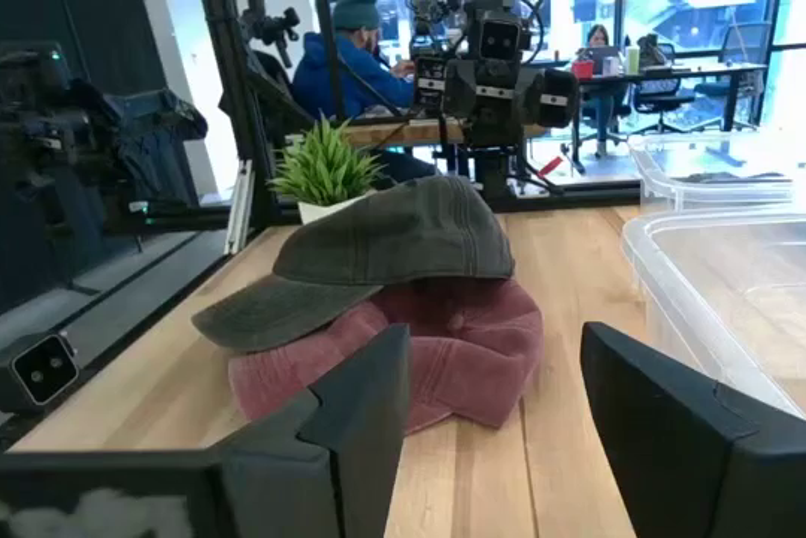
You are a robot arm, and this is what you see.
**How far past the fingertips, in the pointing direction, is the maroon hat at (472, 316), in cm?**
25.7 centimeters

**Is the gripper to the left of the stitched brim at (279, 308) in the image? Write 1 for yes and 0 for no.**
0

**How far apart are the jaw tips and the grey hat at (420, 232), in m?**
0.273 meters

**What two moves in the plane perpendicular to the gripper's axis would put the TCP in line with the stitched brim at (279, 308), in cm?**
15.2 centimeters left, then 10.6 centimeters down

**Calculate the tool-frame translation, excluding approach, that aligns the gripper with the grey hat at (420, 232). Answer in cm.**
4.2 centimeters left, then 4.9 centimeters down

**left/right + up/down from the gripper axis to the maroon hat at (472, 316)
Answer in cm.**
0.1 centimeters left, then 11.6 centimeters down

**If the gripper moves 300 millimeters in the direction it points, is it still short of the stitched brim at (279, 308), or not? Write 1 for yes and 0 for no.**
0

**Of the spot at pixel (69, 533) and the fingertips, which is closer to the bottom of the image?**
the spot at pixel (69, 533)

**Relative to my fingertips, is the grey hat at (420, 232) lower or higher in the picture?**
higher

